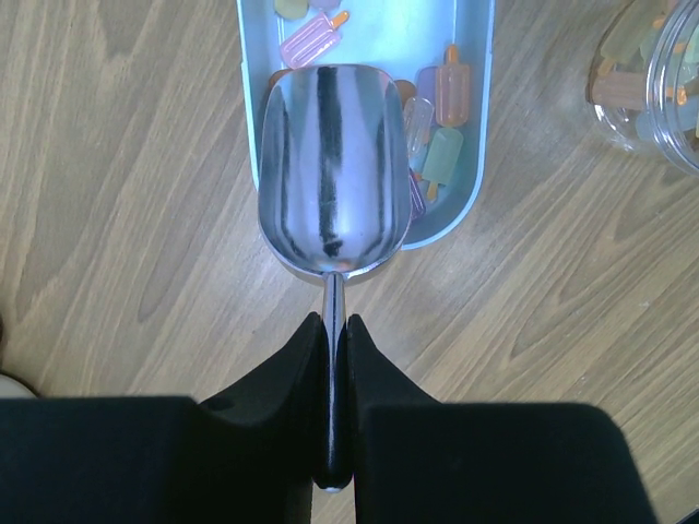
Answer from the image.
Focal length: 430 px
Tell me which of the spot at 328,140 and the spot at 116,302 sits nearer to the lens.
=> spot at 328,140
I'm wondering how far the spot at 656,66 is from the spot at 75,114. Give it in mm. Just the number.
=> 292
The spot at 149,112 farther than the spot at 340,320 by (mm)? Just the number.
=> 104
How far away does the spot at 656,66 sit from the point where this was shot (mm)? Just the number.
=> 190
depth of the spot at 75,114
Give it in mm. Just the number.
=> 232
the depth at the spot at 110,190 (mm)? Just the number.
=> 247
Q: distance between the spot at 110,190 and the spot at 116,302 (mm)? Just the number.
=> 74
